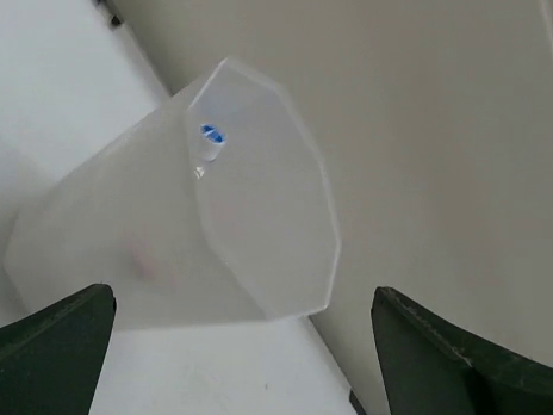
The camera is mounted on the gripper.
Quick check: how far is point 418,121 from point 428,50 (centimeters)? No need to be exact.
~10 centimeters
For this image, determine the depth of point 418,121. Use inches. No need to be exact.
~28 inches
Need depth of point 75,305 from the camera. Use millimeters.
~119 millimeters
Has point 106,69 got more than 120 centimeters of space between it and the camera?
no
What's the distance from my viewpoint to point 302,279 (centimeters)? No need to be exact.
~44 centimeters
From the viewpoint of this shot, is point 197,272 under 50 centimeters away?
yes
